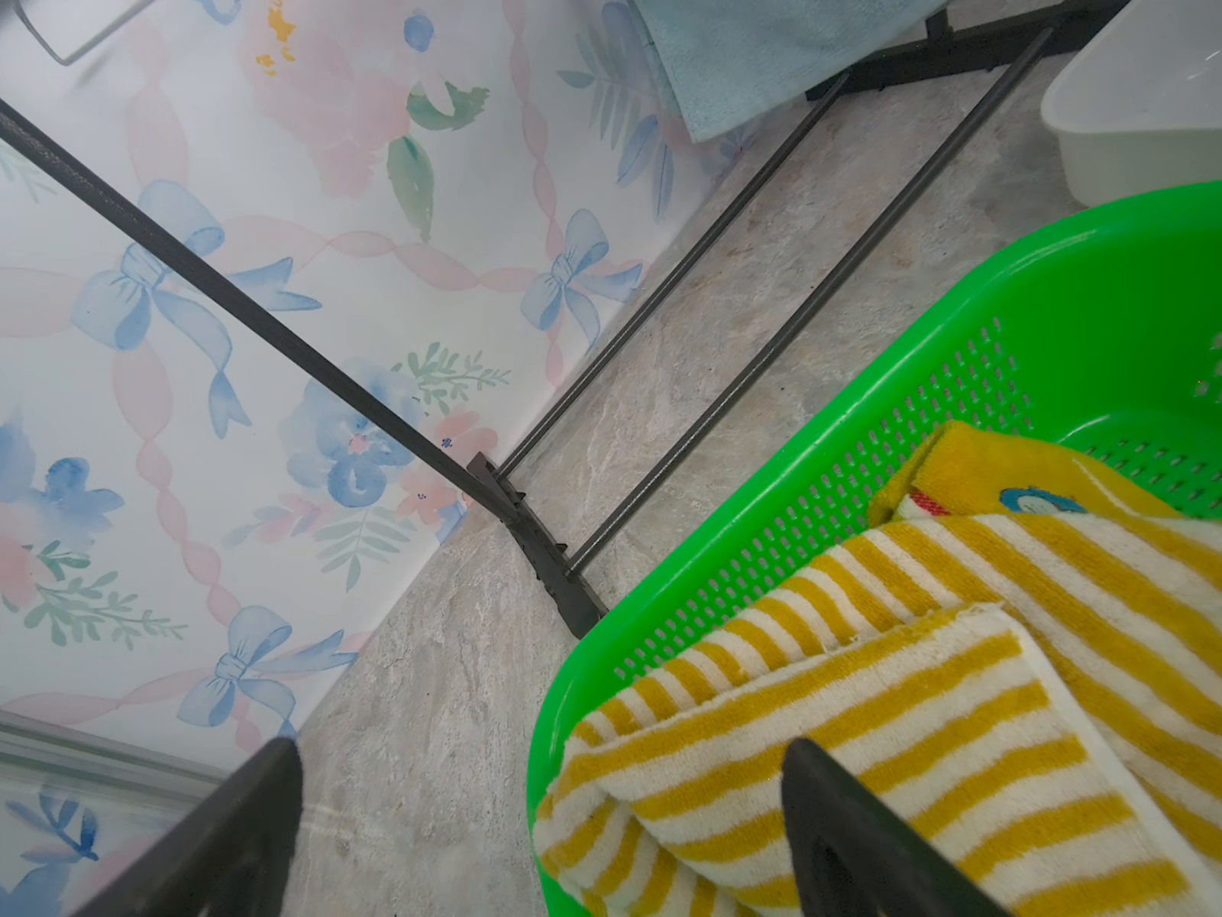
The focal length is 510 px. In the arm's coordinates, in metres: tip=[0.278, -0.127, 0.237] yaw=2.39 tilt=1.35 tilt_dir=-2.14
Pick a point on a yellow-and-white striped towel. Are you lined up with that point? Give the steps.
Yellow-and-white striped towel: at (939, 716)
Going straight down, the gripper lands at: (775, 864)
Offset right in the image ≈ 0.056 m
Offset up in the image ≈ 0.032 m
Image right, in the arm's axes = (cos(yaw), sin(yaw)) = (cos(2.39), sin(2.39)) = (-0.731, 0.683)
Image up, in the arm's axes = (-sin(yaw), cos(yaw)) = (-0.683, -0.731)
Move = offset right * image right + offset up * image up = 0.056 * (-0.731, 0.683) + 0.032 * (-0.683, -0.731) = (-0.063, 0.015) m
Target = tip + move = (0.278, -0.127) + (-0.063, 0.015) = (0.215, -0.112) m
Length of the move = sqrt((-0.063)^2 + 0.015^2) = 0.065 m
Lined up (within 0.02 m)? 0.065 >= 0.02, so no
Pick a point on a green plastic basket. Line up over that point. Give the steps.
Green plastic basket: at (1020, 277)
Going straight down, the gripper lands at: (775, 864)
Offset right in the image ≈ 0.167 m
Offset up in the image ≈ 0.186 m
Image right, in the arm's axes = (cos(yaw), sin(yaw)) = (cos(2.39), sin(2.39)) = (-0.731, 0.683)
Image up, in the arm's axes = (-sin(yaw), cos(yaw)) = (-0.683, -0.731)
Move = offset right * image right + offset up * image up = 0.167 * (-0.731, 0.683) + 0.186 * (-0.683, -0.731) = (-0.249, -0.022) m
Target = tip + move = (0.278, -0.127) + (-0.249, -0.022) = (0.029, -0.149) m
Length of the move = sqrt((-0.249)^2 + (-0.022)^2) = 0.250 m
Lined up already (within 0.02 m)? 0.250 >= 0.02, so no
